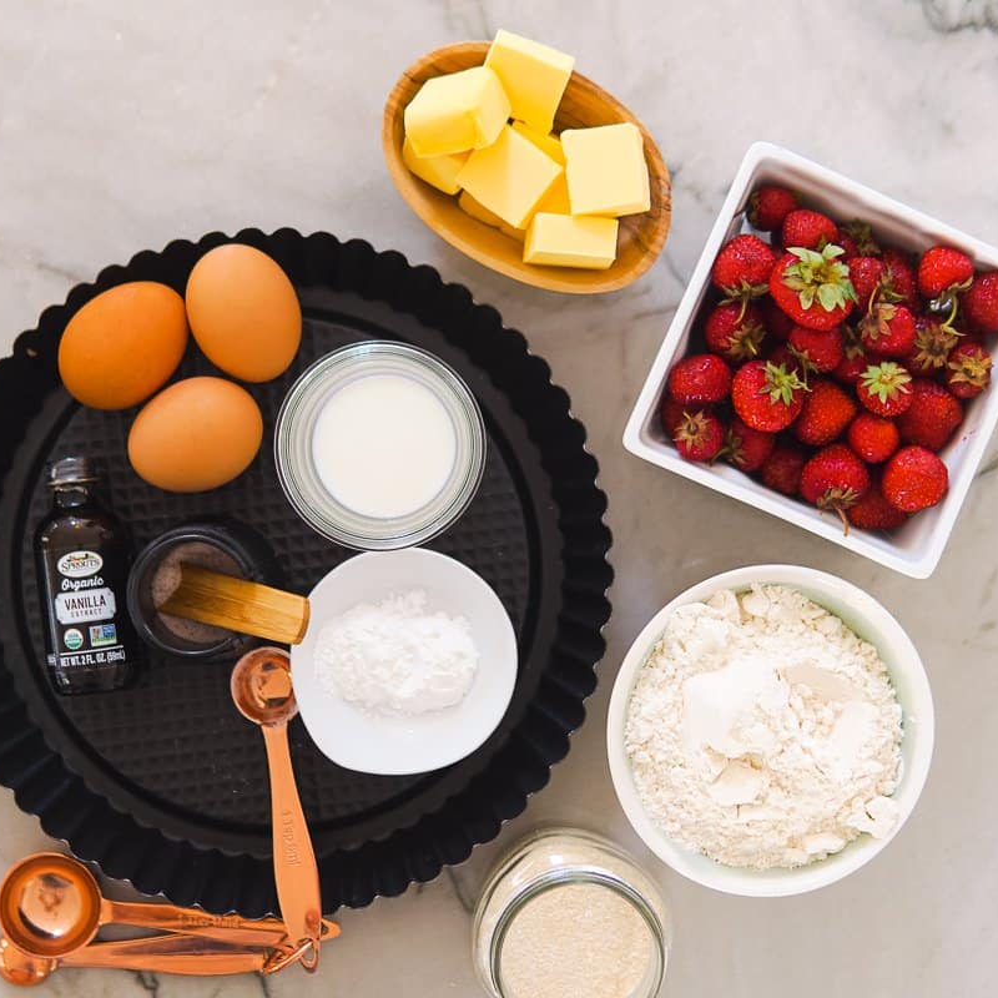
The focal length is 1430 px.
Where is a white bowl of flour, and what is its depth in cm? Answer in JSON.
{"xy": [770, 730], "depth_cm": 57.4}
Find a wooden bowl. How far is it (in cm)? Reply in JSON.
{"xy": [488, 237], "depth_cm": 60.3}
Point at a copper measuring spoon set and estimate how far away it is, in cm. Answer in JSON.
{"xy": [184, 936], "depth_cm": 62.5}
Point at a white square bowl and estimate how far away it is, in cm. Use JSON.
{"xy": [893, 232], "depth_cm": 58.0}
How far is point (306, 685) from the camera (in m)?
0.58
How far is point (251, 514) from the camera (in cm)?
60.1
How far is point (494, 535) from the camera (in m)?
0.61
